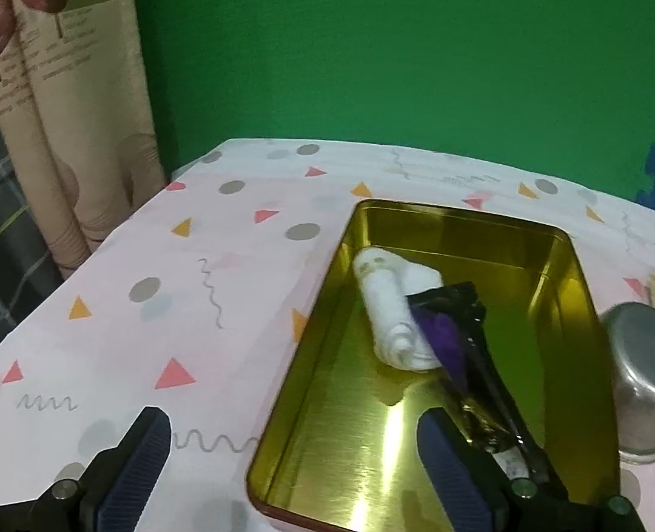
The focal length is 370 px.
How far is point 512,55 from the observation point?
0.355 metres

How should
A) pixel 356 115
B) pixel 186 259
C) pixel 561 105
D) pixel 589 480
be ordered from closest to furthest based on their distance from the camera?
1. pixel 589 480
2. pixel 186 259
3. pixel 561 105
4. pixel 356 115

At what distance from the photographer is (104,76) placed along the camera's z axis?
1.259 feet

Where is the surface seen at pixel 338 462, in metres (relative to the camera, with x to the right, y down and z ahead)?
(0.007, 0.105, 0.182)

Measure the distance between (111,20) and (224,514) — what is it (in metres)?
0.572

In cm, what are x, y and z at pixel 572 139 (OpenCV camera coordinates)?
(31.0, -16.9, 38.1)

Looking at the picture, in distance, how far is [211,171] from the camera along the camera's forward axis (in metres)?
0.468

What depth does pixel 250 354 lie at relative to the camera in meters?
0.240

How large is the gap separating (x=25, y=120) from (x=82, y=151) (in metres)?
0.093

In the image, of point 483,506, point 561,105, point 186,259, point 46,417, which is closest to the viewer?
point 483,506

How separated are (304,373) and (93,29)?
1.576ft

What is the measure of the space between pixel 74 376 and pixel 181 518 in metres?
0.148

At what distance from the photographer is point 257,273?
11.87 inches

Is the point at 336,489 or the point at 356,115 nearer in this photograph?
the point at 336,489

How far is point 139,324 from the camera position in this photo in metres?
0.267

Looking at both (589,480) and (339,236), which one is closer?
(589,480)

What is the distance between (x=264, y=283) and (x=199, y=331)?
6.4cm

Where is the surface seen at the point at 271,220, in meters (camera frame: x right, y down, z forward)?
(-0.054, -0.045, 0.362)

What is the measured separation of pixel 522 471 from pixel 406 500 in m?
0.062

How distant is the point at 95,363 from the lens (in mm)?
238

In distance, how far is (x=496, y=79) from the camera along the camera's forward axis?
1.254ft

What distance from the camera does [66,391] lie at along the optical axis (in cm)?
21.8
